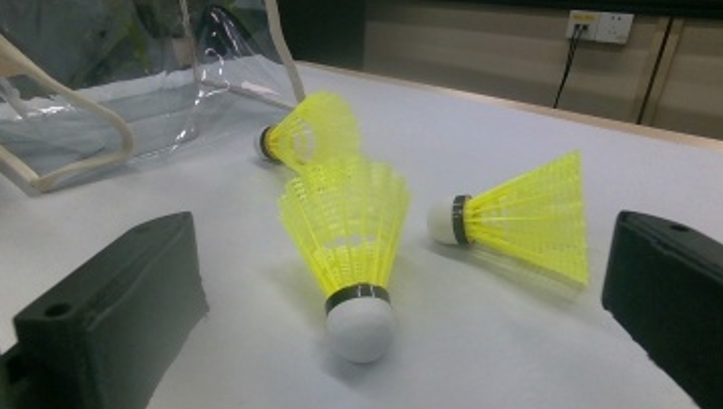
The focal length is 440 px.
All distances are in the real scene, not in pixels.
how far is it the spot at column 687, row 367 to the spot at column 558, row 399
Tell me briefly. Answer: Just about 96 millimetres.
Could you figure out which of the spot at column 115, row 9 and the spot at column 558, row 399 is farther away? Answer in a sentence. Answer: The farther one is the spot at column 115, row 9.
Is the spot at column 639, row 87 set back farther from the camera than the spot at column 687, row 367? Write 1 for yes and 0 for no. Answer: 1
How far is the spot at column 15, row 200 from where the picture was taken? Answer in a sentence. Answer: The camera is 287 millimetres from the spot at column 15, row 200.
